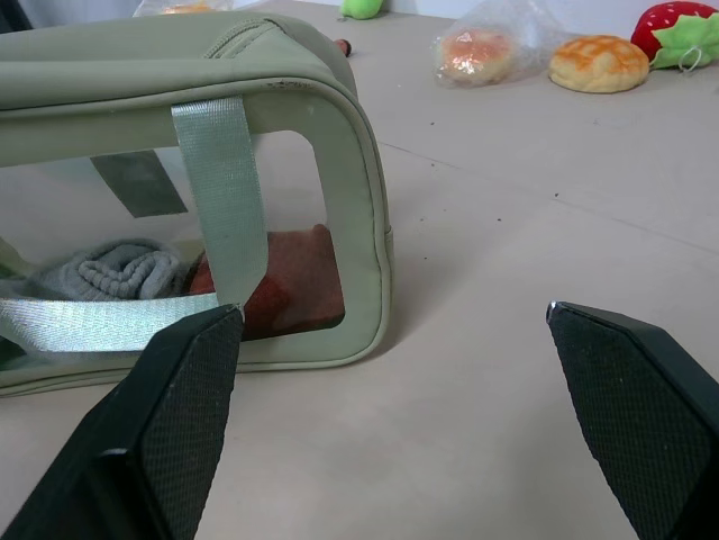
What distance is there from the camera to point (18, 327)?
213 millimetres

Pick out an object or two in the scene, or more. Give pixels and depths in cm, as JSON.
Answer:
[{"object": "folded grey cloth", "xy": [118, 272], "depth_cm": 24.8}, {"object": "pale green strap", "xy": [220, 190], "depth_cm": 16.6}]

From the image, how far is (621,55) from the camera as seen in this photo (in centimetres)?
42.5

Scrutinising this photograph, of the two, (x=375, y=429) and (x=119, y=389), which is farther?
(x=375, y=429)

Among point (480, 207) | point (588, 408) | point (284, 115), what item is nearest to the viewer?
point (588, 408)

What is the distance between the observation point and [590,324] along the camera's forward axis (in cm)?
8.6

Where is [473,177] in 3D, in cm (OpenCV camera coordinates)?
(9.4, -7.0, 34.5)

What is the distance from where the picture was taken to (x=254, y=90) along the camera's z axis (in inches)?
5.93

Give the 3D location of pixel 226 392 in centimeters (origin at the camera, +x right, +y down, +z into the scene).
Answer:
(-2.5, 2.5, 8.8)

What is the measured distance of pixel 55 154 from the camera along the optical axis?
0.152 metres

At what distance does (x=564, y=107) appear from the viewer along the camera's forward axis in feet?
1.343

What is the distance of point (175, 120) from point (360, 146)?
0.066 metres

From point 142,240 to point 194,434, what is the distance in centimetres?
22.5

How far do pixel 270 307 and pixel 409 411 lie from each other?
3.30 inches

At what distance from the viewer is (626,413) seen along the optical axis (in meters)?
0.075

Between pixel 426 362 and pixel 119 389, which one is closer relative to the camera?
pixel 119 389

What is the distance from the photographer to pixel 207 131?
15.3cm

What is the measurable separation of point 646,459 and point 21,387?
0.284m
